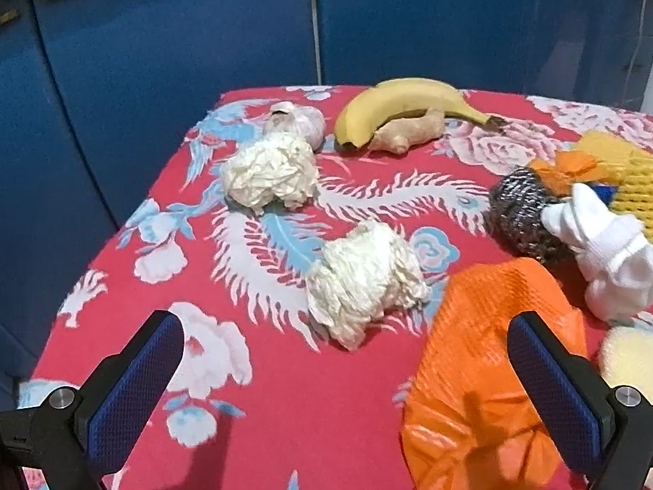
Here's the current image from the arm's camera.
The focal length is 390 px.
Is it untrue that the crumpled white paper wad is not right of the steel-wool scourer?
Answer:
no
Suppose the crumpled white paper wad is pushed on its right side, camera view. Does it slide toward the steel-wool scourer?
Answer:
no
